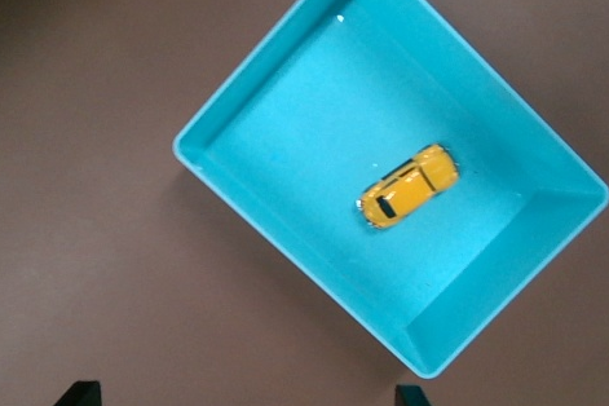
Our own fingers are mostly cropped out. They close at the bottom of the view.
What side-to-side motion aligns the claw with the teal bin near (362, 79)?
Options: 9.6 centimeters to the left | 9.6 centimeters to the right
9.6 centimeters to the right
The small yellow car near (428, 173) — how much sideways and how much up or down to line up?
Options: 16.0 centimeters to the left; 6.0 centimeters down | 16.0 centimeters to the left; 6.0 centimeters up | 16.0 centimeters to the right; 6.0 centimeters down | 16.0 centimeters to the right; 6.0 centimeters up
16.0 centimeters to the right; 6.0 centimeters up
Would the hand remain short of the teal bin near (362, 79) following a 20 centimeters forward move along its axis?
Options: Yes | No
Yes
